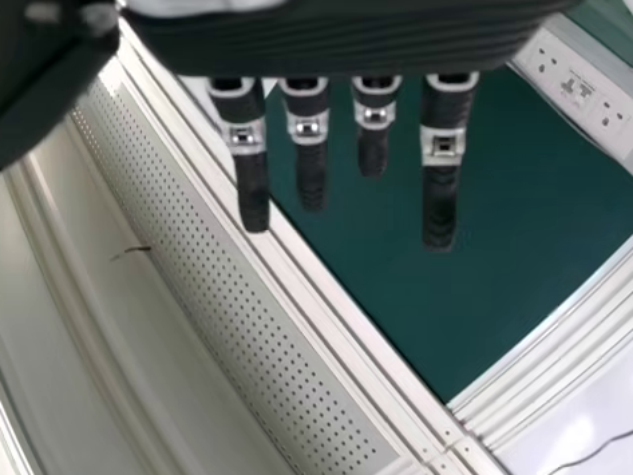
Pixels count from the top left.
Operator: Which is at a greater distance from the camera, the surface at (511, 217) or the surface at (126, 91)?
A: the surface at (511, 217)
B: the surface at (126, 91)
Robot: B
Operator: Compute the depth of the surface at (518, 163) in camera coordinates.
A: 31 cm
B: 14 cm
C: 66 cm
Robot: C
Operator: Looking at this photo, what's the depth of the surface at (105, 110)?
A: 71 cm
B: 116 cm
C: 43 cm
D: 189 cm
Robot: B
